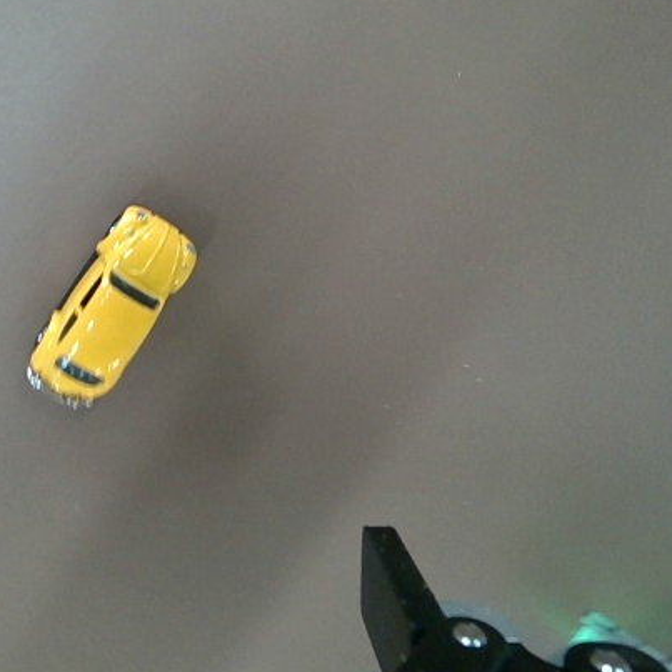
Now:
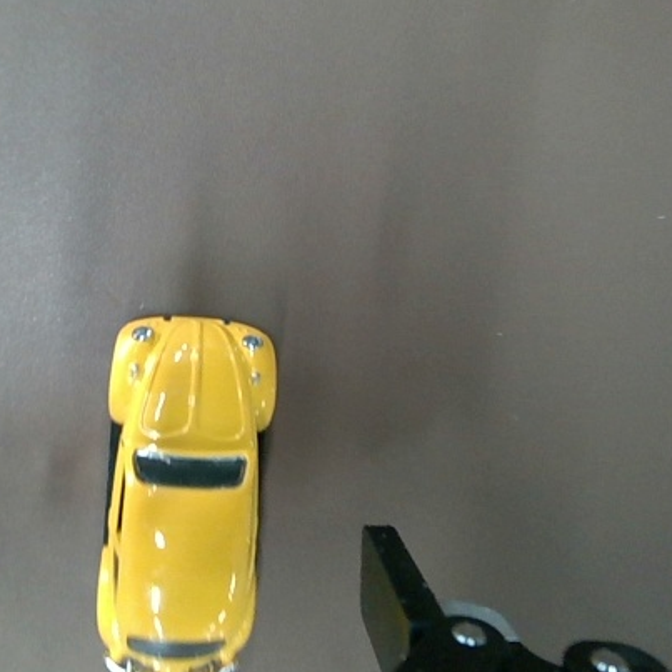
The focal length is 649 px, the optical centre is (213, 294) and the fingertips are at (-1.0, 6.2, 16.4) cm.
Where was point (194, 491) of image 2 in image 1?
[131, 302]
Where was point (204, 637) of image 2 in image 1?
[95, 372]
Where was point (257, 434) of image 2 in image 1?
[169, 293]
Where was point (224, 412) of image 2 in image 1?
[161, 274]
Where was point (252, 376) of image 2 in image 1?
[182, 265]
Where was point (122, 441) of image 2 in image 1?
[103, 260]
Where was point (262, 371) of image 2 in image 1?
[187, 265]
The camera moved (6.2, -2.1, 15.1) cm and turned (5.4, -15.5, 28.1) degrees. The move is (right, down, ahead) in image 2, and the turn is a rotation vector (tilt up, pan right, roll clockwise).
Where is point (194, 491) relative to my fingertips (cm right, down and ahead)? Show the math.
In image 1: (131, 302)
Lens distortion: small
With the camera's turn undone = (131, 302) rotated by (-5.4, 15.5, -28.1) degrees = (329, 357)
Disparity in x = 329 - 194 = 135 px
Pixels from centre = 329 - 213 = 116 px
Depth = (focal length * move right - pixels from centre * move ahead) / disparity = (649 * 6.2 - 116 * 15.1) / 135 = (4023.8 - 1751.6) / 135 = 2272.2 / 135 = 16.8 cm
Right of the camera = (x - centre x) * depth / focal length = (194 - 213) * 16.8 / 649 = -0.5 cm
Down from the camera = (y - centre y) * depth / focal length = (491 - 294) * 16.8 / 649 = 5.1 cm
Offset = (right, down, depth) - fingertips = (-0.5, 5.1, 16.8) - (-1.0, 6.2, 16.4) = (0.5, -1.1, 0.4) cm
Between the fingers? maybe
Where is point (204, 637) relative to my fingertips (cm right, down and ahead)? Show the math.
In image 1: (95, 372)
Lens distortion: small
With the camera's turn undone = (95, 372) rotated by (-5.4, 15.5, -28.1) degrees = (331, 437)
Disparity in y = 437 - 637 = -200 px
Pixels from centre = 437 - 294 = 143 px
Depth = (focal length * move down - pixels from centre * move ahead) / disparity = (649 * (-2.1) - 143 * 15.1) / (-200) = (-1362.9 - 2159.3) / (-200) = -3522.2 / (-200) = 17.6 cm
Right of the camera = (x - centre x) * depth / focal length = (204 - 213) * 17.6 / 649 = -0.2 cm
Down from the camera = (y - centre y) * depth / focal length = (637 - 294) * 17.6 / 649 = 9.3 cm
Offset = (right, down, depth) - fingertips = (-0.2, 9.3, 17.6) - (-1.0, 6.2, 16.4) = (0.8, 3.1, 1.2) cm
Between the fingers? no
